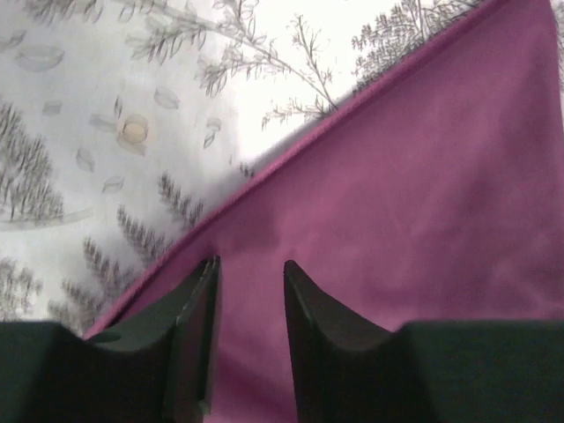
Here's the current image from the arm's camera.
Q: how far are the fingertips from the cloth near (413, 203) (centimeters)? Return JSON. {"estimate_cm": 8.0}
